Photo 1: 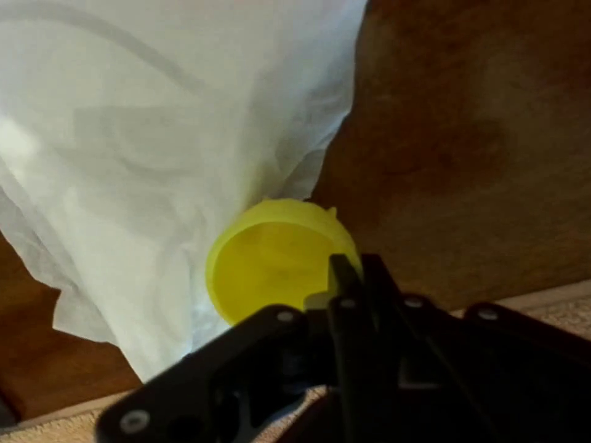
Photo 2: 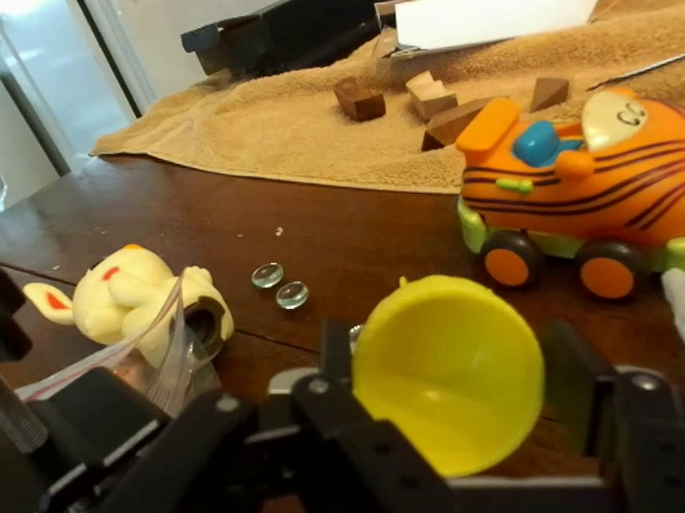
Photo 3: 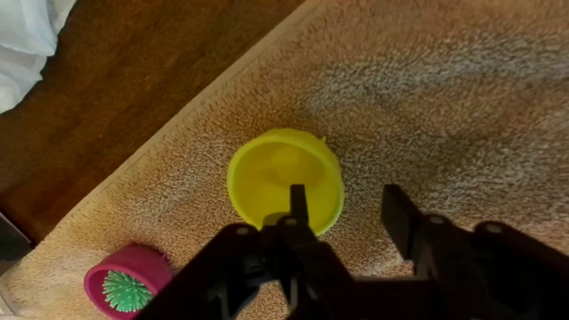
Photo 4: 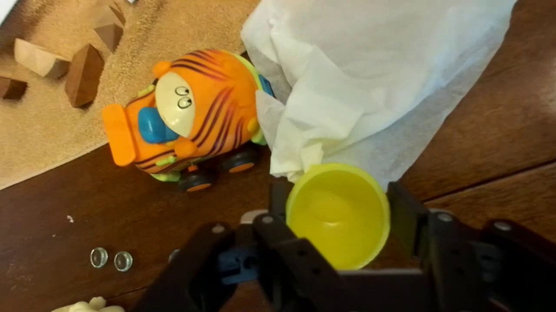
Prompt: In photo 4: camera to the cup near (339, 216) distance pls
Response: 16.9 centimeters

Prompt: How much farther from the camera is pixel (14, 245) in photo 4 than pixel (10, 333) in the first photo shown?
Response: 10.4 centimeters

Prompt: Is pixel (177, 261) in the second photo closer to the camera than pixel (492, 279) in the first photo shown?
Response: no

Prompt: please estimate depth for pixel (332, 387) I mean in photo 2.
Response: 12.3 centimeters

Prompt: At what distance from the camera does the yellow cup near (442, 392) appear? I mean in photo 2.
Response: 16.6 centimeters

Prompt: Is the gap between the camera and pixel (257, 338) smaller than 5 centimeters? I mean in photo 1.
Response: no

